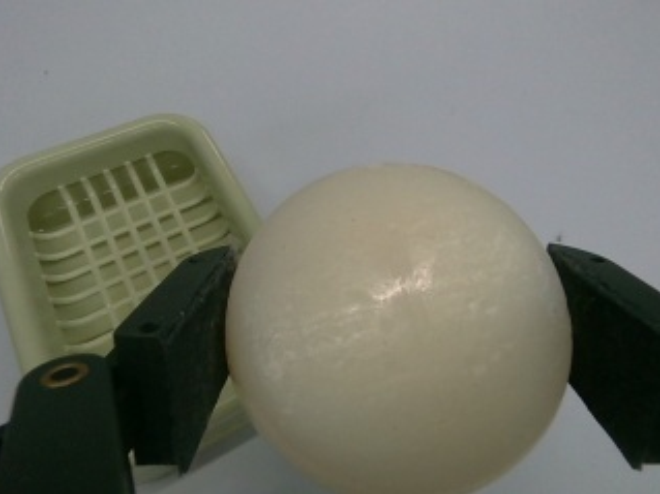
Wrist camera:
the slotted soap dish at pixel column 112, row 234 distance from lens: 17.2 cm.
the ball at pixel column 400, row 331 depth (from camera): 7.2 cm.
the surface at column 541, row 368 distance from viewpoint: 7.4 cm.
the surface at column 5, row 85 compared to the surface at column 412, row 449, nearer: The surface at column 412, row 449.
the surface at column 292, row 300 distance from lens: 7.7 cm.
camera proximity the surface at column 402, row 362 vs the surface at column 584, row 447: The surface at column 402, row 362.
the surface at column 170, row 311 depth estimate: 7.2 cm.
